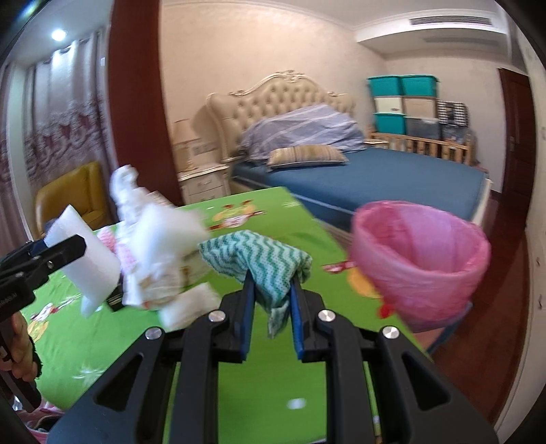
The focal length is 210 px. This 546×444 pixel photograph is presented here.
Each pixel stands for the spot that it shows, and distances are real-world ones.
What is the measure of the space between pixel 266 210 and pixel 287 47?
2673 millimetres

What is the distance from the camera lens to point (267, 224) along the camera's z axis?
423mm

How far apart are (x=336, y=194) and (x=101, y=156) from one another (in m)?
1.940

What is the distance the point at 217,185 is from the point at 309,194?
1.012 meters

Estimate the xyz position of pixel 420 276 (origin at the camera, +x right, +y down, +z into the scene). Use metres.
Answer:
(0.169, 0.058, 0.191)

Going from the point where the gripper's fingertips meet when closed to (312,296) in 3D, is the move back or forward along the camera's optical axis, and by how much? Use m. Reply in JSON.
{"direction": "back", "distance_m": 0.037}

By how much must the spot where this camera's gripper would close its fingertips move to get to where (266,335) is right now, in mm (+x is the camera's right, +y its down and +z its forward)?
(-7, 77, 66)

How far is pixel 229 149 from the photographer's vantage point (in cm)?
202.6

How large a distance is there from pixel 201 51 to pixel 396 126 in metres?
2.880

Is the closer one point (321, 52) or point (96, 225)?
point (96, 225)

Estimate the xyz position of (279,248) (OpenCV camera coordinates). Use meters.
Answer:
(0.005, 0.013, 0.124)

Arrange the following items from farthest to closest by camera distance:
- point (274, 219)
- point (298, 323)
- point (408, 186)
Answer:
point (408, 186) > point (274, 219) > point (298, 323)

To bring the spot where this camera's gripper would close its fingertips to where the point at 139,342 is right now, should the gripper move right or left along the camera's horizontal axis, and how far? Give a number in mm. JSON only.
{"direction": "left", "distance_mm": 48}

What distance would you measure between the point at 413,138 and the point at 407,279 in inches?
125.72

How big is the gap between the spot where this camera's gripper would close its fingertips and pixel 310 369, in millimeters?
101

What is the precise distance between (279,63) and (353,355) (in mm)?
2792

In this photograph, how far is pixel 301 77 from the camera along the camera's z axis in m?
2.105

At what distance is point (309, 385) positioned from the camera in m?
0.139

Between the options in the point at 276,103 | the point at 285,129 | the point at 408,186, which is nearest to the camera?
the point at 408,186

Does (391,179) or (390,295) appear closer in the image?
(390,295)

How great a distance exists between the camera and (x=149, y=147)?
0.769 metres

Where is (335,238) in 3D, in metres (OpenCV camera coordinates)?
(0.306, 0.063, 0.982)

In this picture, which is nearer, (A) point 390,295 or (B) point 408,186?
(A) point 390,295

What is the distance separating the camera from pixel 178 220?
23.0 cm

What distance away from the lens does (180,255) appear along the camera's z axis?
0.235m

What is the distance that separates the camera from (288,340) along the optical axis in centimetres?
18.7

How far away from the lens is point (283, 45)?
192.9 cm
